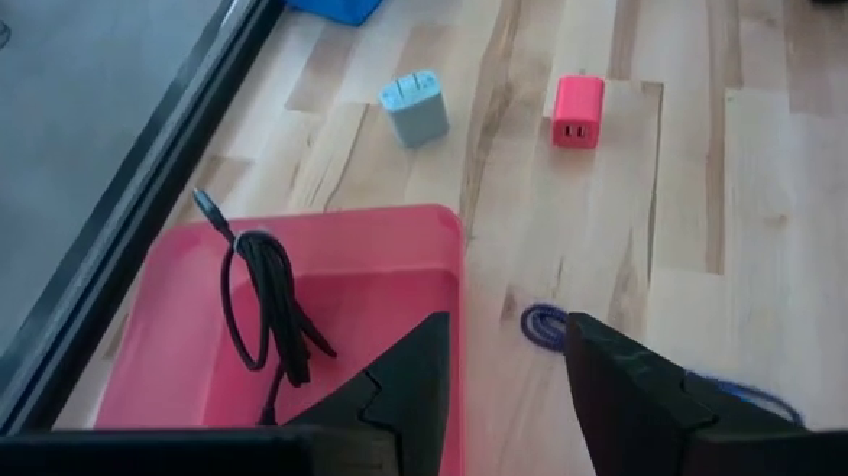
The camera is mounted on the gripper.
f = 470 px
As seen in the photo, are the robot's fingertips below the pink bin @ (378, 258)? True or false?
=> True
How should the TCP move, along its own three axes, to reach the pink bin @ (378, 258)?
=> 7.0 centimeters left; 5.6 centimeters down; 19.4 centimeters forward
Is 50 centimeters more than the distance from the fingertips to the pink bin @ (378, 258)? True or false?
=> True
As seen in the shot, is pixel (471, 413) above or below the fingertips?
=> Below
